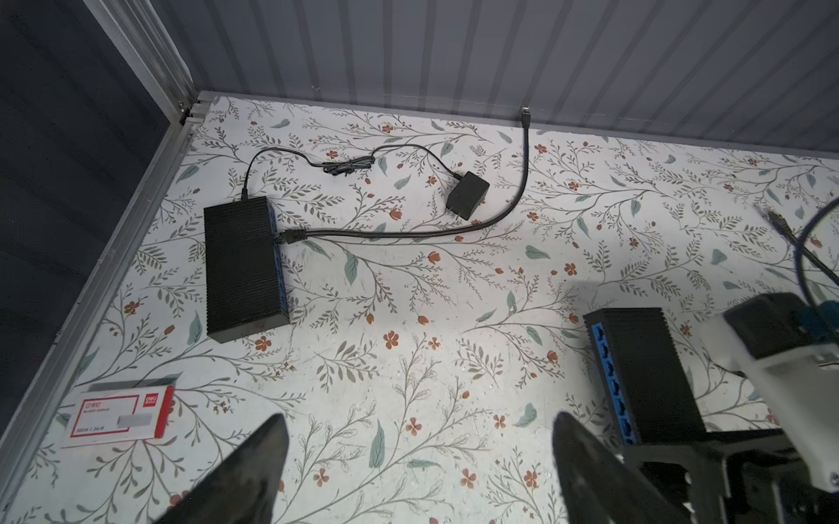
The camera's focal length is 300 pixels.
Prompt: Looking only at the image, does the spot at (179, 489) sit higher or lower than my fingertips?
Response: lower

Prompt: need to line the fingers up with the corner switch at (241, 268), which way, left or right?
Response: left

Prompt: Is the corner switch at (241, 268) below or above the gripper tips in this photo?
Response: above

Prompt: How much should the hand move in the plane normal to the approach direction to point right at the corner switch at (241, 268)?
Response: left by 17.8 centimeters and down by 5.3 centimeters

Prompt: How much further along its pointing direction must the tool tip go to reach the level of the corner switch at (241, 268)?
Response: 20.6 centimeters

